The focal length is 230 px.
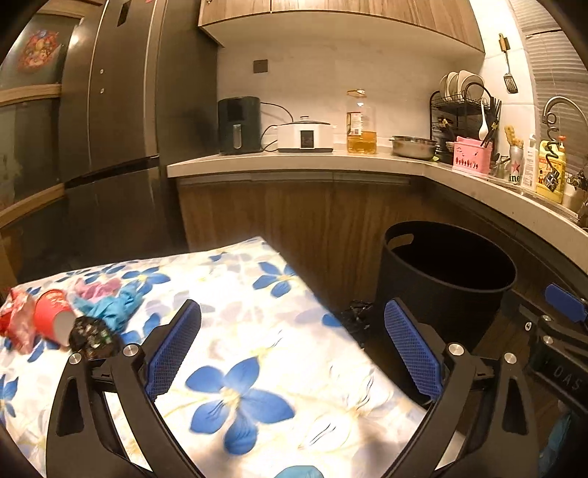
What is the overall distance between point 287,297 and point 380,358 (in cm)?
18.7

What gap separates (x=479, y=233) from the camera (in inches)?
17.05

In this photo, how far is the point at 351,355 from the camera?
0.734 feet

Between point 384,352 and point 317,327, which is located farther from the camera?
point 384,352

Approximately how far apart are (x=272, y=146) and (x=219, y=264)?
3.225ft

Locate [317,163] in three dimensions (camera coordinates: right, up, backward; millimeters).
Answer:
(86, 263, -745)

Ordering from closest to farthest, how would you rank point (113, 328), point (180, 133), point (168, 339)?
point (168, 339) < point (113, 328) < point (180, 133)

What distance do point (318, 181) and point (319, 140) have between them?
292 millimetres

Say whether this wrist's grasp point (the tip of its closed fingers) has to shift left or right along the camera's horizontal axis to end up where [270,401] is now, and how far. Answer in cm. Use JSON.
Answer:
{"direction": "left", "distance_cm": 1.9}

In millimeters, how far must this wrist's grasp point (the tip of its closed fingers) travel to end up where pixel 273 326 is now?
153

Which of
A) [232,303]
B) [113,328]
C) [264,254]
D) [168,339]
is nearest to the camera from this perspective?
[168,339]

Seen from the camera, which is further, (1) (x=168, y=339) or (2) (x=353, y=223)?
(2) (x=353, y=223)

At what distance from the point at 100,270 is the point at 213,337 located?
0.346 m

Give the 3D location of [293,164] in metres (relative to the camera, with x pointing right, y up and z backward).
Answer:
(0.004, 0.261, -0.753)

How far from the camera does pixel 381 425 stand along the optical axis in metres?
0.139

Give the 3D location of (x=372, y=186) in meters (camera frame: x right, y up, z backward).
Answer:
(0.290, 0.197, -0.775)

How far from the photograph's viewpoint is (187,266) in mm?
396

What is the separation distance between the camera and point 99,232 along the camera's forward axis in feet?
2.592

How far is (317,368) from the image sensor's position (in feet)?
0.677

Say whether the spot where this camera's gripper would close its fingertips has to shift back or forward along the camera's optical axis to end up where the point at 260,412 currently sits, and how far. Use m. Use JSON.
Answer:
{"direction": "forward", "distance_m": 0.025}

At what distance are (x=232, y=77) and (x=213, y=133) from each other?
38.3 cm

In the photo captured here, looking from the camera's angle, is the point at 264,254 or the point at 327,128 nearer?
the point at 264,254

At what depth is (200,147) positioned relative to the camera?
3.402ft

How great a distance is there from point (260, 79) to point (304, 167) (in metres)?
0.806

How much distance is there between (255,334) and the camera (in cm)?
25.0

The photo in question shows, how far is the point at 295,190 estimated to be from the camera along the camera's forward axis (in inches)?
31.66

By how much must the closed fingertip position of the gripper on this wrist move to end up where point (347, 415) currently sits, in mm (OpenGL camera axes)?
(49, -120, -22)
